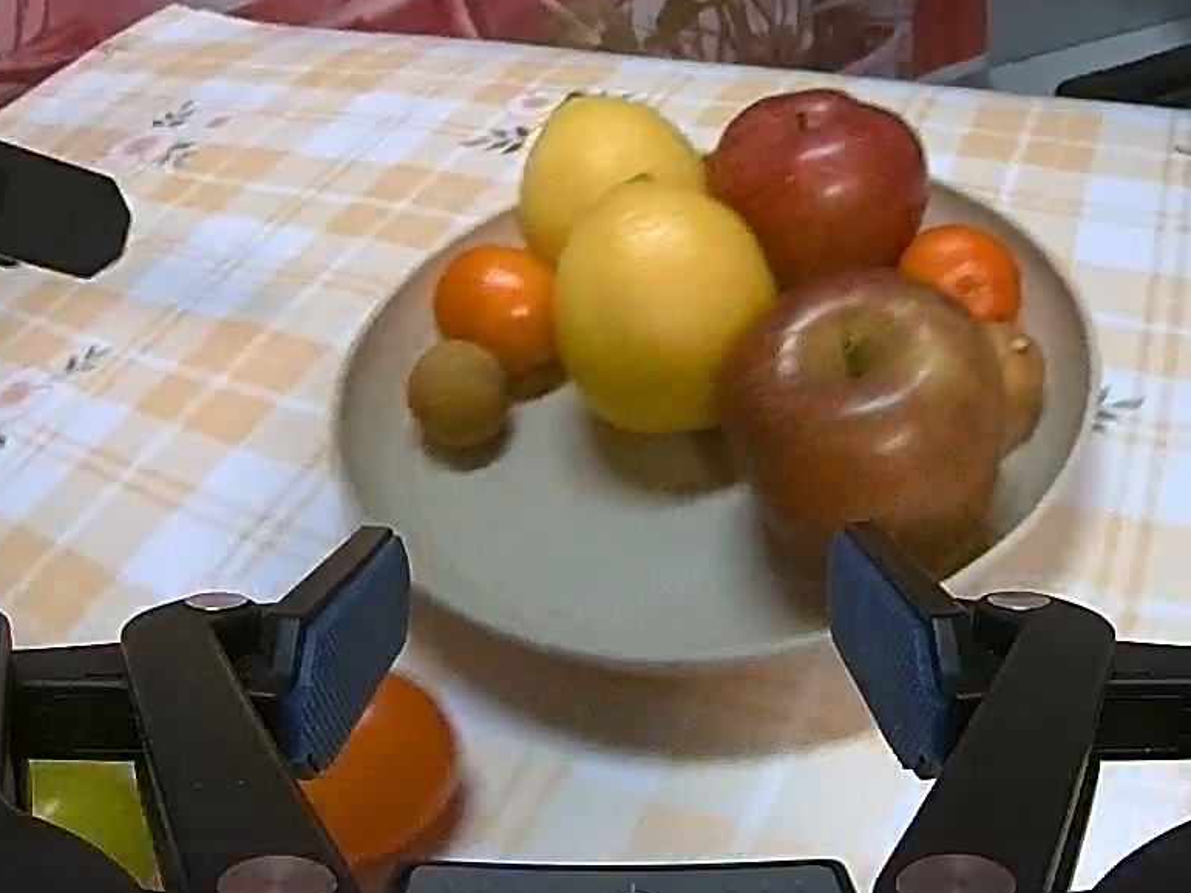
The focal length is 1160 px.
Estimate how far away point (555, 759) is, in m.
0.228
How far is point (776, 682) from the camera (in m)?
0.236
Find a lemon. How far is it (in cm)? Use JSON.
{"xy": [658, 280], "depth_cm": 27.2}
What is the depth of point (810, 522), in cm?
23.1
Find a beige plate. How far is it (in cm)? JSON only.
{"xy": [581, 538], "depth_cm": 27.5}
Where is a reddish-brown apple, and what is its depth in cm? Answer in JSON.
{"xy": [865, 393], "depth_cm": 22.8}
